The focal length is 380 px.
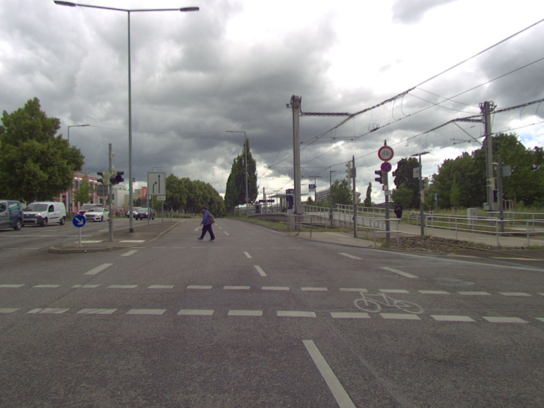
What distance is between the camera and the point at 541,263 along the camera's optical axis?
34.5 feet

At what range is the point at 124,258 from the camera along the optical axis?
1089cm

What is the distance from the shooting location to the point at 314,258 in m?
11.5

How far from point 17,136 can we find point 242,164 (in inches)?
1012

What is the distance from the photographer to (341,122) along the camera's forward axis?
25.6 meters

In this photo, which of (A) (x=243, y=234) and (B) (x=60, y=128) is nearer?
(A) (x=243, y=234)

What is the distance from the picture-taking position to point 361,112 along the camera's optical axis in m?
22.6

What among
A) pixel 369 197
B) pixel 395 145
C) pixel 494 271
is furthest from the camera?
pixel 369 197

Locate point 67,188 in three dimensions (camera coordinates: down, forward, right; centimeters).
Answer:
(-173, 4293, -2323)

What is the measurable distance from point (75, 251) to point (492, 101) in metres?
26.9

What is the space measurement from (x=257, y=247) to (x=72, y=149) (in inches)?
1403

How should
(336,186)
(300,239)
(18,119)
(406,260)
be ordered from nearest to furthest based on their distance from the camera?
(406,260), (300,239), (18,119), (336,186)

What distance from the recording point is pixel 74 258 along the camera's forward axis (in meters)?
10.6

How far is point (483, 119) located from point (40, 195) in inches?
1639

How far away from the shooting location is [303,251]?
13199 millimetres

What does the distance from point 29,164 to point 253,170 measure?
87.0ft

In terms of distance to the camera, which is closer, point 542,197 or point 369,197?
point 542,197

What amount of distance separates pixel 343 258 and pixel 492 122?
67.9 ft

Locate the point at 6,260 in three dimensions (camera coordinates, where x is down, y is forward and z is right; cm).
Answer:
(149, 1029, -720)

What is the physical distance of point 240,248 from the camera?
13.8 meters

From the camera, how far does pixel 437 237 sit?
18714 millimetres

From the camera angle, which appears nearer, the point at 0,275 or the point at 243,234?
the point at 0,275

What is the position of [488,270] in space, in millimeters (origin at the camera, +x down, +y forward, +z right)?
(1523, 9241, 5108)
